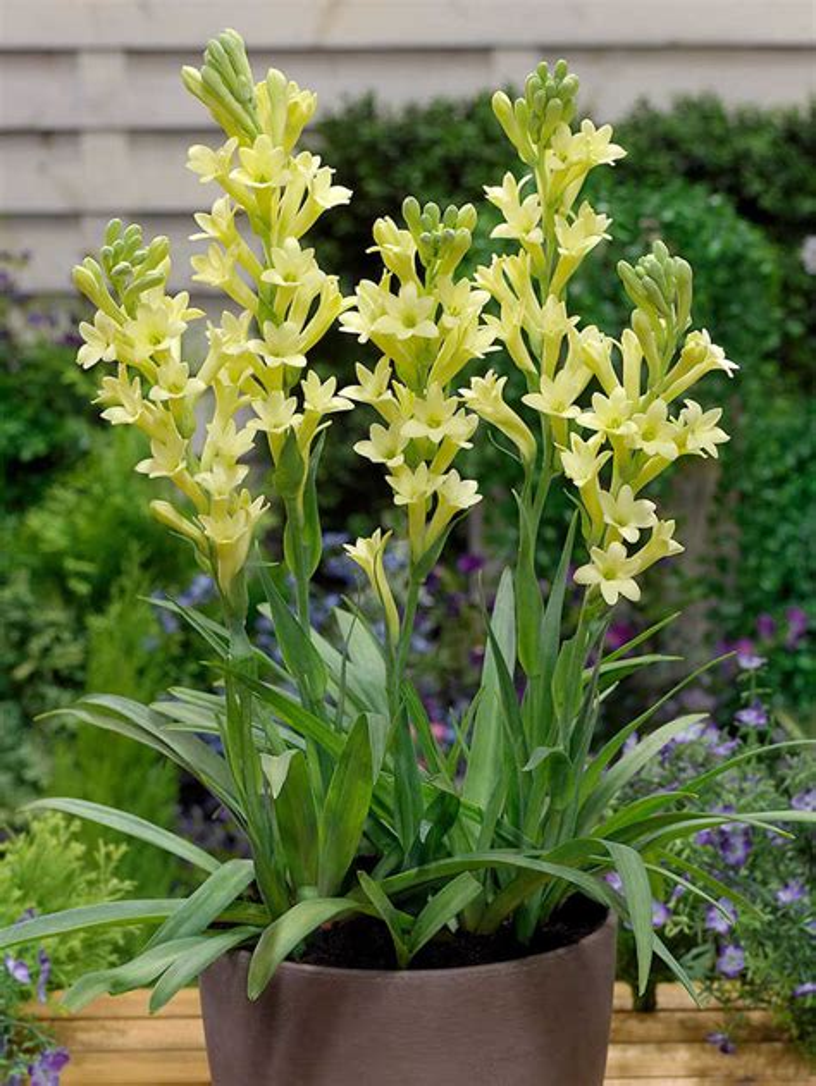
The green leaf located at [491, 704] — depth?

Seen from the camera, the green leaf located at [491, 704] lies at a depth of 166.3 cm.

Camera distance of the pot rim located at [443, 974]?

From the viewpoint of this photo, the pot rim located at [443, 974] is 148.5 cm away.

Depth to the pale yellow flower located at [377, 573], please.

The range from the camera to the pale yellow flower located at [377, 573] is 153.5 cm.

